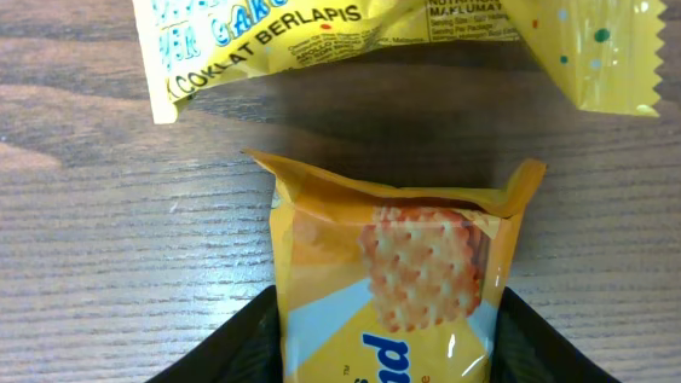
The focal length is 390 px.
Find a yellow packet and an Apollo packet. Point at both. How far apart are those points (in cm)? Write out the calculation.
Yellow packet: pixel (394, 254), depth ≈ 7.6 cm
Apollo packet: pixel (249, 12), depth ≈ 6.8 cm
Difference across the image ≈ 5.1 cm
Depth difference = 7.6 - 6.8 = 0.8 cm
Straight-line distance = sqrt(difference across the image^2 + depth difference^2) = sqrt(5.1^2 + 0.8^2) = 5.2 cm
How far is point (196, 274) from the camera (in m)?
0.11
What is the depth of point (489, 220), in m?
0.08
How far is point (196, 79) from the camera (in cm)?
7.6
